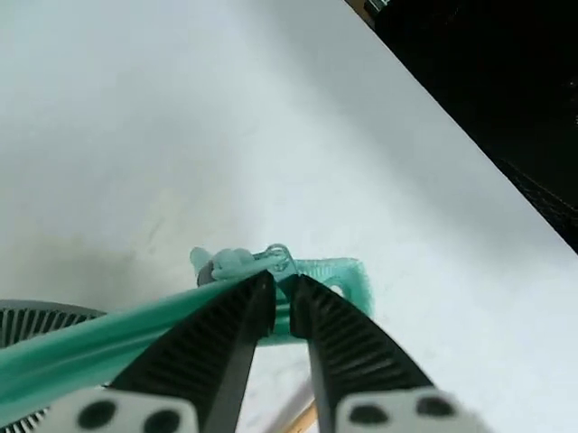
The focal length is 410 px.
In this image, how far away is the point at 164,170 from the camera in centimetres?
32.8

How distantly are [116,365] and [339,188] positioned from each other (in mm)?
260

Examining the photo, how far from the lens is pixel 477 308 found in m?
0.367

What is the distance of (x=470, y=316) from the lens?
0.364 meters

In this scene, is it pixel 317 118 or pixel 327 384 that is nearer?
pixel 327 384

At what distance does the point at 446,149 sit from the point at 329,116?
0.120 meters

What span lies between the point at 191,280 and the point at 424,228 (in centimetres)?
20.9

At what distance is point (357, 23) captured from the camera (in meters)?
0.401

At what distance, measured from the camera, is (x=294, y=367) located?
31.7cm

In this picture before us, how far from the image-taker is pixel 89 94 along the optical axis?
327mm

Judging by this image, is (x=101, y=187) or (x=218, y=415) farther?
(x=101, y=187)

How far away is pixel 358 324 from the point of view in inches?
4.22

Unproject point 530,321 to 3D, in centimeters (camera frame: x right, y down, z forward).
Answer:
(21.5, 9.7, 37.7)

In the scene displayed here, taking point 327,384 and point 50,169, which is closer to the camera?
point 327,384

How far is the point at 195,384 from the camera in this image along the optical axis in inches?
3.30

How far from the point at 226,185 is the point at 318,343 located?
25.0 cm

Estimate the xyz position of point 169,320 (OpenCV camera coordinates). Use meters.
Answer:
(-0.042, 0.034, 0.134)

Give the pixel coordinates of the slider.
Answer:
(236, 262)
